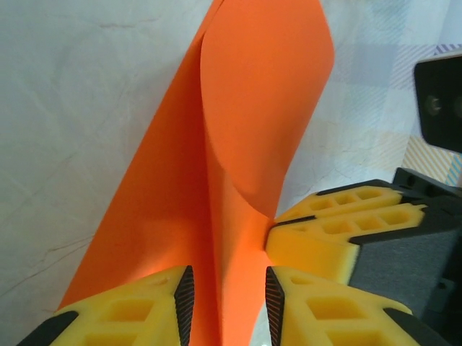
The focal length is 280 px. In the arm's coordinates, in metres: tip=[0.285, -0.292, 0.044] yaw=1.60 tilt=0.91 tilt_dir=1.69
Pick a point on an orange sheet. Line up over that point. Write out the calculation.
Orange sheet: at (195, 202)
Spot straight below the gripper: (175, 251)
Gap right in the image ≈ 0.010 m
Gap up in the image ≈ 0.017 m
Image right, in the arm's axes = (cos(yaw), sin(yaw)) = (cos(1.60), sin(1.60)) = (-0.029, 1.000)
Image up, in the arm's axes = (-sin(yaw), cos(yaw)) = (-1.000, -0.029)
Move = gap right · image right + gap up · image up = 0.010 · (-0.029, 1.000) + 0.017 · (-1.000, -0.029) = (-0.017, 0.010) m
New position = tip + move = (0.285, -0.292) + (-0.017, 0.010) = (0.268, -0.282) m
Length of the move = √((-0.017)² + 0.010²) = 0.01972 m
Lined up before moving (within 0.02 m)? 0.01972 < 0.02, so yes
